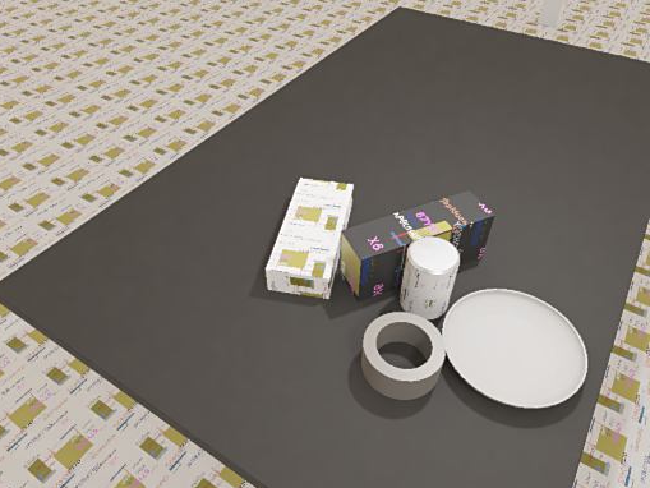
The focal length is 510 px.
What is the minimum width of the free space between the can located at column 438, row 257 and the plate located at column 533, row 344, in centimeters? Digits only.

0.9

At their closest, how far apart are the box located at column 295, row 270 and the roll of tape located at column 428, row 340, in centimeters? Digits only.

9.9

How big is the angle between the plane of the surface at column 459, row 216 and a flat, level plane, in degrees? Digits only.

0

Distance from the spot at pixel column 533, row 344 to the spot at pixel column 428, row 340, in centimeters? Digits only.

16.4

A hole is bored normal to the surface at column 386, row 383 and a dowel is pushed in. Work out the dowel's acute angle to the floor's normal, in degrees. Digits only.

90

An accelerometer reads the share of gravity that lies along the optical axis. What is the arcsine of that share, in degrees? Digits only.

45

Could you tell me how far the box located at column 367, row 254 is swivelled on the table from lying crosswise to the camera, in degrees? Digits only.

24

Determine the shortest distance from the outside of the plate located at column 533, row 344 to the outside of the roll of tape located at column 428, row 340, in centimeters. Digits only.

0.6

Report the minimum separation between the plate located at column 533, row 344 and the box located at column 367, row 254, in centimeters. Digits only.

7.3

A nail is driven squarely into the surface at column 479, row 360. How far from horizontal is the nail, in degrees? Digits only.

90

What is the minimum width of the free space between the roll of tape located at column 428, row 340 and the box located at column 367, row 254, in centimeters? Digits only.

6.8

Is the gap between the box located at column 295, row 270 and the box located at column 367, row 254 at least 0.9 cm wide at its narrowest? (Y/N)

N

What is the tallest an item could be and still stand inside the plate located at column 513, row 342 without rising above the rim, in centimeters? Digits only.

2.2

